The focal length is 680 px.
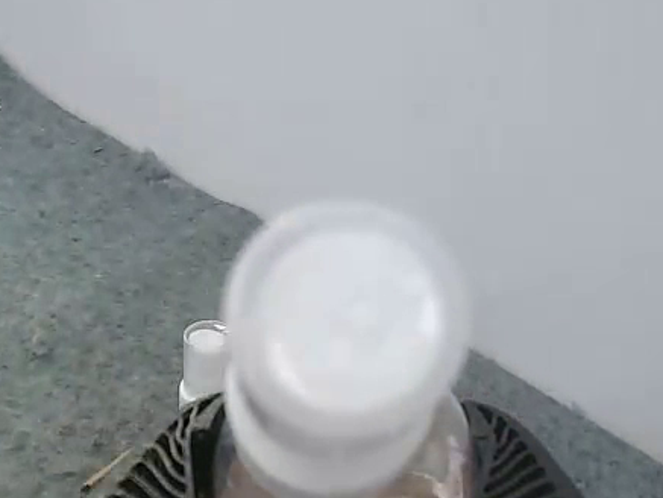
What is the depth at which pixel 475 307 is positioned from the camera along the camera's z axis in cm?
51.0

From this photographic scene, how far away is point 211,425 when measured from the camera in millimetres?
114

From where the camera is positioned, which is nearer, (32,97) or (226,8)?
(226,8)

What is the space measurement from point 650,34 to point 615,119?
5.1cm

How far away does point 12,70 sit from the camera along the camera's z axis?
68.7 centimetres

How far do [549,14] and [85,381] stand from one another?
1.146 feet

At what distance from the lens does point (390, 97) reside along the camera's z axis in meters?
0.483

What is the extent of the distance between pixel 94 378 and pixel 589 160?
33.0 centimetres

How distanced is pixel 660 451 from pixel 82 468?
0.380 m

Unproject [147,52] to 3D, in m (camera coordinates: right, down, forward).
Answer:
(-0.153, -0.165, 0.591)

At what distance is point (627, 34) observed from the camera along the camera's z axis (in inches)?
15.15

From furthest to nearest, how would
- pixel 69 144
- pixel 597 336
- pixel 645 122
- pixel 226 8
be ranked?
pixel 69 144 → pixel 226 8 → pixel 597 336 → pixel 645 122

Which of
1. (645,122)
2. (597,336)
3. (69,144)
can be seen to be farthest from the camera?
(69,144)

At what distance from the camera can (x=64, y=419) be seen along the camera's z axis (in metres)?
0.386

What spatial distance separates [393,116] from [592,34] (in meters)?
0.144

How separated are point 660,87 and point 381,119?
0.610ft

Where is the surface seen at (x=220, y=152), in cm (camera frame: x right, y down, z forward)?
(-9.4, -8.2, 58.9)

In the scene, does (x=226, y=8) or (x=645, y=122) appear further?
(x=226, y=8)

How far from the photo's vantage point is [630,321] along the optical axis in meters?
0.447

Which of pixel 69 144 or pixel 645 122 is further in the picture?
pixel 69 144

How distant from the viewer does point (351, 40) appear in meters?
0.483

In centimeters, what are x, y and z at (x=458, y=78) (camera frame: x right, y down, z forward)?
(8.4, -11.2, 45.0)

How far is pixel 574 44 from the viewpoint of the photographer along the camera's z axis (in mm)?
403
